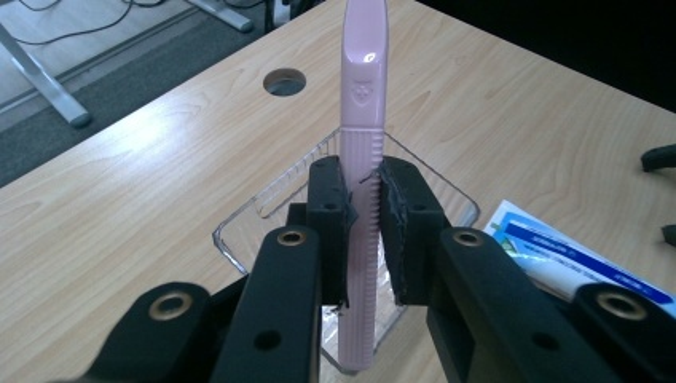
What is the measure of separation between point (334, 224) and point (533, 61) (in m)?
0.452

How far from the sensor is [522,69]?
41.3cm

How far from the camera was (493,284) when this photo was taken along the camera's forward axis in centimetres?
6.2

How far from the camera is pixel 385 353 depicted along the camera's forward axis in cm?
24.1

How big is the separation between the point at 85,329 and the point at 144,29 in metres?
1.605

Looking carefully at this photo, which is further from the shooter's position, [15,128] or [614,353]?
[15,128]

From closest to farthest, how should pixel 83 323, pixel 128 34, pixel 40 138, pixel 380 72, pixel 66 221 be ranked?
pixel 380 72 < pixel 83 323 < pixel 66 221 < pixel 40 138 < pixel 128 34

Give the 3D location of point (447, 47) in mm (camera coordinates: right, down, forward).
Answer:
(137, -182, 434)

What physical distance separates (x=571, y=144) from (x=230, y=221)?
0.347 metres

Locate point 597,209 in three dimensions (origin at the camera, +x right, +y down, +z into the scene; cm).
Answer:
(23.1, 1.6, 30.7)

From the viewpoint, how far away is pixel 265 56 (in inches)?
16.51

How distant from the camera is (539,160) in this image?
0.337 meters

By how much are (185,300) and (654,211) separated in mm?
396

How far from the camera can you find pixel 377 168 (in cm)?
9.7

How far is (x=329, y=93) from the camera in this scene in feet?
1.266

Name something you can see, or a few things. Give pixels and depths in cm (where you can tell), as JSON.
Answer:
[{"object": "clear box", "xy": [241, 232]}, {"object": "toothbrush", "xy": [362, 120], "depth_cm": 9.3}]

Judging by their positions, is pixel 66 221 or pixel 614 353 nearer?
pixel 614 353

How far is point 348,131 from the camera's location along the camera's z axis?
9.4 cm
